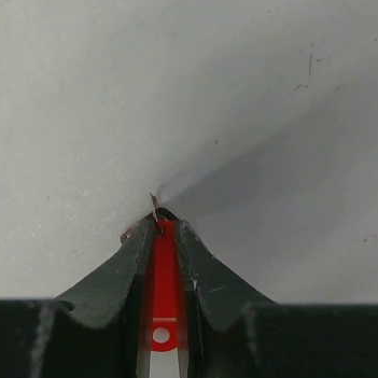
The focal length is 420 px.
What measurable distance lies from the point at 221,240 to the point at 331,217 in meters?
0.042

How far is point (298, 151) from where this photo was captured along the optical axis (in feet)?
0.515

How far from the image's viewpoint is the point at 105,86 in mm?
155

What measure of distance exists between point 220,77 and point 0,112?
0.084 meters

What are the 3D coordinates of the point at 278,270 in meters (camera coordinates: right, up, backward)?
(0.034, -0.031, -0.161)

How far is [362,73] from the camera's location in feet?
0.505

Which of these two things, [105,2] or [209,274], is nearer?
[209,274]

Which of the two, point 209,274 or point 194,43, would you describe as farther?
point 194,43

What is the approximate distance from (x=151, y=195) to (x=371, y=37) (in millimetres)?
98

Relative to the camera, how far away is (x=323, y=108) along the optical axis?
155mm

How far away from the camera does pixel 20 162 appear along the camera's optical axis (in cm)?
15.8

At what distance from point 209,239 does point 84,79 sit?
0.076m

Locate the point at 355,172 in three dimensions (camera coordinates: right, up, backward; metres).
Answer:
(0.061, 0.006, -0.157)

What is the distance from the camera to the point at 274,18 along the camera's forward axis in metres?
0.152

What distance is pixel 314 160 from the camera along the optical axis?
0.157 m

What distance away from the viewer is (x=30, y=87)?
6.10 inches

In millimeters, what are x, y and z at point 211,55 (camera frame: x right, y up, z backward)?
(8, 49, -154)

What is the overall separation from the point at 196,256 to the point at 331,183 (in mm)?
75

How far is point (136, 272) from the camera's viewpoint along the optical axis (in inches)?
3.77

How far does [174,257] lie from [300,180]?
55mm

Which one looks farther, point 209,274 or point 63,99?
point 63,99
